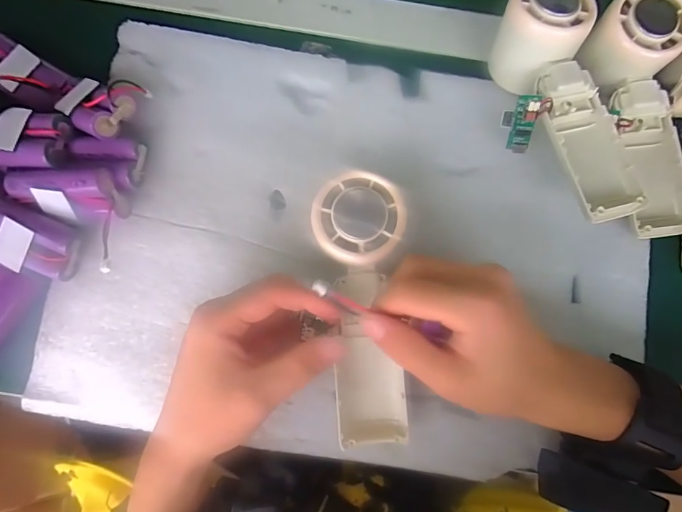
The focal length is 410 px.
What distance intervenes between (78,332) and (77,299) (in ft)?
0.073

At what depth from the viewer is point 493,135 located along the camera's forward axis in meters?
0.302

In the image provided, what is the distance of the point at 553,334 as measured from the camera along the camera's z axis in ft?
0.886

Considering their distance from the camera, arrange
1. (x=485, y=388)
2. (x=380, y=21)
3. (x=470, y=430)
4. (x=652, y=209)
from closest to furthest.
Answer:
(x=485, y=388), (x=470, y=430), (x=652, y=209), (x=380, y=21)

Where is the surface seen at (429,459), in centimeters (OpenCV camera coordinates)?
(5.8, 13.3, 25.9)

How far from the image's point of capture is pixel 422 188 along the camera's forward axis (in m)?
0.301

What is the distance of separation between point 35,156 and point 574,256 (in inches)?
14.30

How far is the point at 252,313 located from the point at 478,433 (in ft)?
0.553

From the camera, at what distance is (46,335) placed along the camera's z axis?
28.5 cm

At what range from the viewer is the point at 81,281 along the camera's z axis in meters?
0.285

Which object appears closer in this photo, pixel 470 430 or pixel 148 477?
pixel 148 477

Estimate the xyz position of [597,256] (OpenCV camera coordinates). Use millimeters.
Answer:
(182, 1, 282)

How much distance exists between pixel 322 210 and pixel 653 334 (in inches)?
14.95

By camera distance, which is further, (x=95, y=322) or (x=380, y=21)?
(x=380, y=21)

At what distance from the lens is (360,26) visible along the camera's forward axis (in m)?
0.342

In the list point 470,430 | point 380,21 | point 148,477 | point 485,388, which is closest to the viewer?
point 485,388

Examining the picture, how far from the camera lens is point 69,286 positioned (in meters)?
0.285

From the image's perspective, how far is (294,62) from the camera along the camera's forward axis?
31.9cm

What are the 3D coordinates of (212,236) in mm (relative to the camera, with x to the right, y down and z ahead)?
(-89, -13, 296)

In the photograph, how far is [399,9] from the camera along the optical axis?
0.335 metres

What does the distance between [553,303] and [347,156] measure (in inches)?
7.11

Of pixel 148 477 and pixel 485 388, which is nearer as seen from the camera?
pixel 485 388

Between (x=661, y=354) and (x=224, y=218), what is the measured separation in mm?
436
